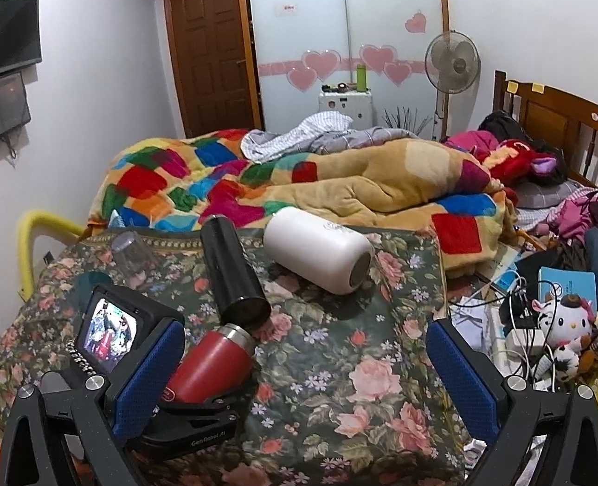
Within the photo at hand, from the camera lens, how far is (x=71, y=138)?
1220 millimetres

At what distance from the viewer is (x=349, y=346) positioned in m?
0.308

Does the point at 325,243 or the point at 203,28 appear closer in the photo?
the point at 325,243

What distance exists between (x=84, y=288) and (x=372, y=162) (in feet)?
2.272

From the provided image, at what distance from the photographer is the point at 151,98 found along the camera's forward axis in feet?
7.000

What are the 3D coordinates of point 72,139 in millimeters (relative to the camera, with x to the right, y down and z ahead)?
(-1353, -610, 1229)

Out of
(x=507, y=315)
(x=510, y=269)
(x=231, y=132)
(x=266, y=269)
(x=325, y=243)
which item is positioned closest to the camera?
(x=325, y=243)

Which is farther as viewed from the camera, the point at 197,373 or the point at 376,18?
the point at 376,18

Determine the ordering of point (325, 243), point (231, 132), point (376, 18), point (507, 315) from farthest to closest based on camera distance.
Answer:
point (376, 18) > point (231, 132) > point (507, 315) > point (325, 243)

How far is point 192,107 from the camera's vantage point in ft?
8.312

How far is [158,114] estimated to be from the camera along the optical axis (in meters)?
2.274

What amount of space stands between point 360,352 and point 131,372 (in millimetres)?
266

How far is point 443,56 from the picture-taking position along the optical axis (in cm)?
126.0

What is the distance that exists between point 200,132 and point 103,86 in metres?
1.298

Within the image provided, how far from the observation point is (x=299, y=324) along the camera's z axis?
33.8 centimetres

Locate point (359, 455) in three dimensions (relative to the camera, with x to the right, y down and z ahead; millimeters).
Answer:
(56, 197, 209)

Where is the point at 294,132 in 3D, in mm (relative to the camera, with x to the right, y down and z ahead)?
(-17, -432, 1074)

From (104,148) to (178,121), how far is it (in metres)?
1.227

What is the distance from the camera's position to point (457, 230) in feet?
1.859

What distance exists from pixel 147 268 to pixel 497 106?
169.5 centimetres

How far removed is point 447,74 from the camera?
52.23 inches

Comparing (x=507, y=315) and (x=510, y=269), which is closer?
(x=507, y=315)

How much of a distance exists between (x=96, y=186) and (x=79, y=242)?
3.545 ft
